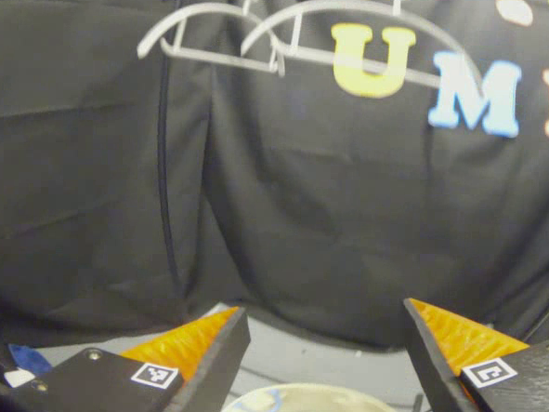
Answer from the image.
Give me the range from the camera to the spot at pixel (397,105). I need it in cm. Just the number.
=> 93.7
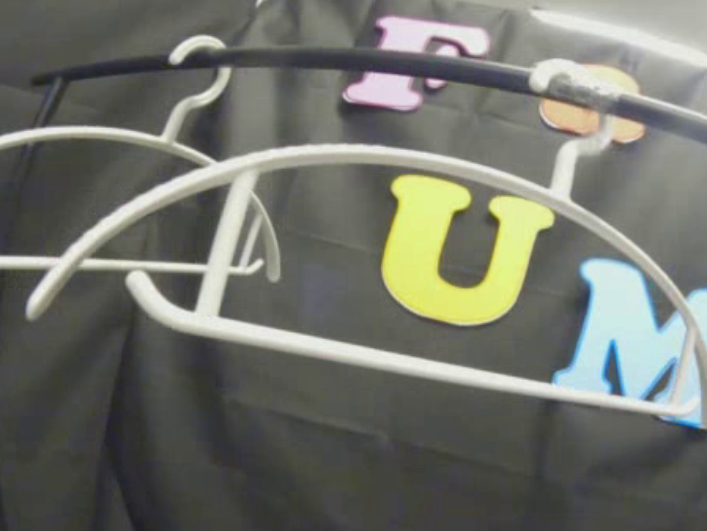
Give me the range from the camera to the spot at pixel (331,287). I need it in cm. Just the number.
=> 98.4
